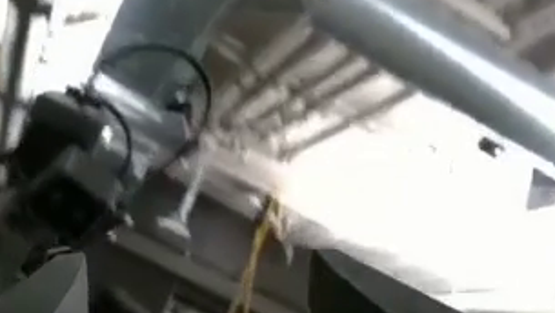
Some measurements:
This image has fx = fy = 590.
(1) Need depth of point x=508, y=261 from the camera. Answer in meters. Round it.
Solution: 3.72 meters
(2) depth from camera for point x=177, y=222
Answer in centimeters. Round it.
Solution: 457 centimeters
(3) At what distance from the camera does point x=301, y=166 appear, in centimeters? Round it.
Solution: 410 centimeters
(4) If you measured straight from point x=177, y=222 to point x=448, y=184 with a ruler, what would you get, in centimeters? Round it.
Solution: 198 centimeters
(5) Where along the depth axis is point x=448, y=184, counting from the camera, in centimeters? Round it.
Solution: 374 centimeters
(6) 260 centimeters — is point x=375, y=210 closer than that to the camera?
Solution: no
